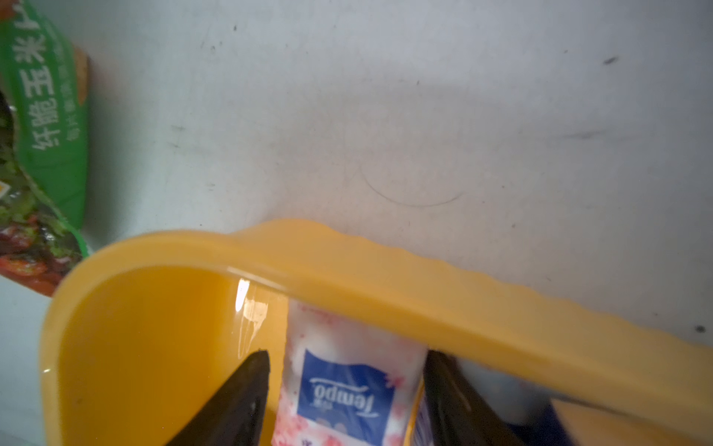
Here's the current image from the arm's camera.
[request] What's the range from the camera to point [606, 147]? A rough figure will do. Tell me briefly.
[reply] Its depth is about 9 centimetres.
[request] Compare the depth of point [271, 216] and point [386, 380]. Which is farther? Tell me briefly.
[reply] My answer is point [271, 216].
[request] Range to point [163, 63]? A rough figure will do. Tell me briefly.
[reply] Maybe 10 centimetres.
[request] Quick one: depth of point [260, 27]? A rough figure will do. Tell me briefly.
[reply] Estimated at 9 centimetres.
[request] Point [520, 224] closer than 20 centimetres to the lens? Answer yes or no.
[reply] yes
[request] Find the distance between point [106, 65] and the camera. A rough figure will do. Tell me briefly.
[reply] Point [106, 65] sits about 11 centimetres away.
